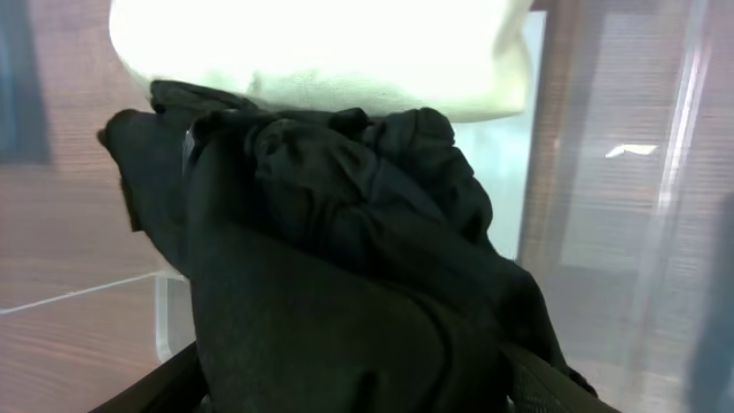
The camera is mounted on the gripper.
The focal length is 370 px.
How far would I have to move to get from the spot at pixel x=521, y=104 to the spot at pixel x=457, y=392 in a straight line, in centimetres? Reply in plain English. From the spot at pixel x=521, y=104 to the spot at pixel x=457, y=392 it is 10.9 centimetres.
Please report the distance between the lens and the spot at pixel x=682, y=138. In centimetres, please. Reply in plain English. The spot at pixel x=682, y=138 has a depth from the camera of 17.7 centimetres.
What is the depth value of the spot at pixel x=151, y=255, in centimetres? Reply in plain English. Looking through the camera, the spot at pixel x=151, y=255 is about 26.2 centimetres away.
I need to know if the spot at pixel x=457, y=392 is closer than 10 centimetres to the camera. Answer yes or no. yes
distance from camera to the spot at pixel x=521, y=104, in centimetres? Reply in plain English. The spot at pixel x=521, y=104 has a depth from the camera of 14.1 centimetres.
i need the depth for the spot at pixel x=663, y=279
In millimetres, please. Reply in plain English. The spot at pixel x=663, y=279 has a depth from the camera of 186 millimetres.
